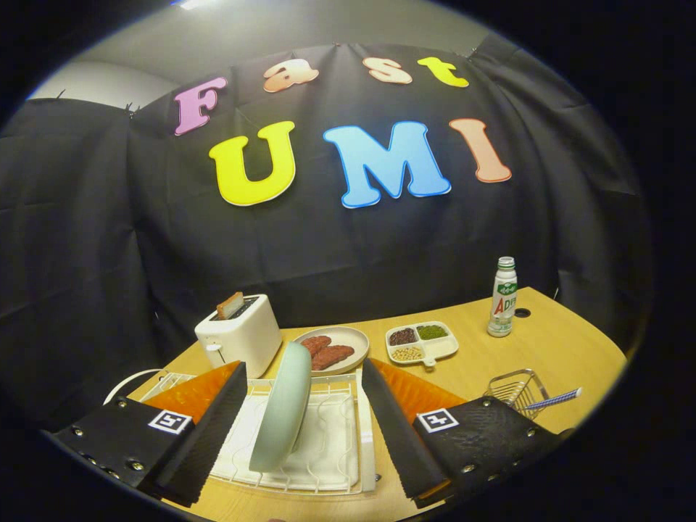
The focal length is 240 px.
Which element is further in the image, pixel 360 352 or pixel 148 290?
pixel 148 290

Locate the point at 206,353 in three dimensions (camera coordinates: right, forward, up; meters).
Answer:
(-0.277, 0.380, -0.214)

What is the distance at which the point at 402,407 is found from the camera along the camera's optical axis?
0.087m

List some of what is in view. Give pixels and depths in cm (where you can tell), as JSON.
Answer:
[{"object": "small bottle", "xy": [502, 296], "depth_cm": 43.4}, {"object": "blue-and-white striped handle", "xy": [554, 400]}, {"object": "white wire dish rack", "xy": [339, 443]}, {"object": "pale green plate", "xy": [282, 408]}, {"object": "white toaster", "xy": [239, 335], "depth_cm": 39.7}, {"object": "wooden table", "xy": [549, 347]}]

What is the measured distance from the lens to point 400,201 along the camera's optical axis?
67.9cm

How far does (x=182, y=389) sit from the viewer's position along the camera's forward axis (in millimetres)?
82

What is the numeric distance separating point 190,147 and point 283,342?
0.852 meters

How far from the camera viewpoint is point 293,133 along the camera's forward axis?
2.125 ft

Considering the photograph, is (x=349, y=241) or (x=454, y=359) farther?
(x=349, y=241)

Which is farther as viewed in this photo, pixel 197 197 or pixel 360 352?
pixel 197 197

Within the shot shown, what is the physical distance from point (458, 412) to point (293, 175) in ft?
2.397

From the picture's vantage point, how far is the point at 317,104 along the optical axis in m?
0.635

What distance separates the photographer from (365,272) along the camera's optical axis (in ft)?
2.301

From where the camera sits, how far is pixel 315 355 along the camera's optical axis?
0.486 meters

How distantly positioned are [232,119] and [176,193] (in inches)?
14.81

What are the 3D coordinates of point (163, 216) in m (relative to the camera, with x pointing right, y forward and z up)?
(-0.666, 0.667, 0.202)

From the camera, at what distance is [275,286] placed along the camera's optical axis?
70.3 centimetres

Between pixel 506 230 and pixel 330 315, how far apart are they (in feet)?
2.266
